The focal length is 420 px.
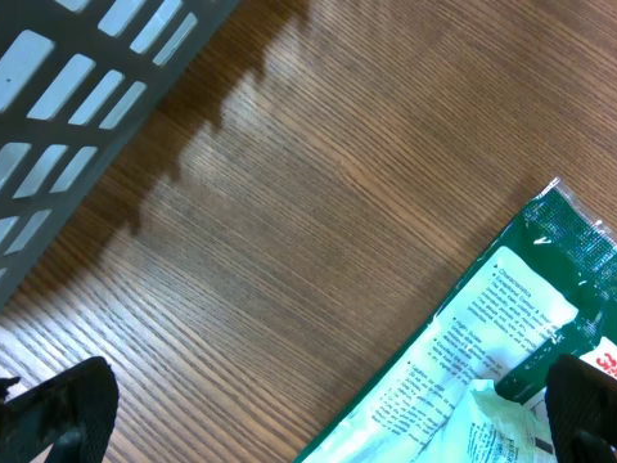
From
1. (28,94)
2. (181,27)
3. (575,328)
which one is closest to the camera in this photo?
(28,94)

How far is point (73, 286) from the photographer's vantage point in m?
0.252

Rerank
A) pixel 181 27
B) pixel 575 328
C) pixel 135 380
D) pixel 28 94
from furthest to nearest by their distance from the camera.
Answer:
pixel 135 380 → pixel 575 328 → pixel 181 27 → pixel 28 94

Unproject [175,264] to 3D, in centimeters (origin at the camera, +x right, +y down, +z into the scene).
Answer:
(-7.6, 1.9, 24.5)

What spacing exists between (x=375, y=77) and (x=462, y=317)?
137 millimetres

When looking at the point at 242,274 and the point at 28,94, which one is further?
the point at 242,274

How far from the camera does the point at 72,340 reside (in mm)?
255

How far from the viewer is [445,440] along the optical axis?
0.215m

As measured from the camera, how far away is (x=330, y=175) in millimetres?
232

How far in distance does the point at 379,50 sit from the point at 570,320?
0.178m

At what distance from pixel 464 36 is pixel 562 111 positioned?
2.63 inches

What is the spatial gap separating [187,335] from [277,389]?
0.061m

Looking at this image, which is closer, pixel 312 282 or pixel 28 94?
pixel 28 94

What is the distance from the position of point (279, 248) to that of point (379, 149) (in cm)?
7.9

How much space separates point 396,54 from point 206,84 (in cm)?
10.6

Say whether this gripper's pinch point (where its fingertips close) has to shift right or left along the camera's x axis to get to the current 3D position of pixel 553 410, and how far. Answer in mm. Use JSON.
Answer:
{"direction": "right", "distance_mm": 48}

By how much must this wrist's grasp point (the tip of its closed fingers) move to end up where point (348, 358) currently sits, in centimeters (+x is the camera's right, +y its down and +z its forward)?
(1.8, 3.9, 14.4)

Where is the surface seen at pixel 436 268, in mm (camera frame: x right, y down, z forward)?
(72, 21, 230)

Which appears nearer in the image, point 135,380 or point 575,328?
point 575,328

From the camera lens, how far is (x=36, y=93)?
133 millimetres

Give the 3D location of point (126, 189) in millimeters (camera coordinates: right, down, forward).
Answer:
(-103, -24, 244)

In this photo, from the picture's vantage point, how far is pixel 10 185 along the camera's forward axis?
0.521ft

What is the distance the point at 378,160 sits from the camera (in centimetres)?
22.9

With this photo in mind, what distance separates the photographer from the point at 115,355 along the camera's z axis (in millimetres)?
253

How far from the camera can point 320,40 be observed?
0.227 meters

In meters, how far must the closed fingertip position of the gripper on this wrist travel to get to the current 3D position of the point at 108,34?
0.131

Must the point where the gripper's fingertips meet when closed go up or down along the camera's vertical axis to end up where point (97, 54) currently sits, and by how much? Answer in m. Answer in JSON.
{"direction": "up", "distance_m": 0.093}
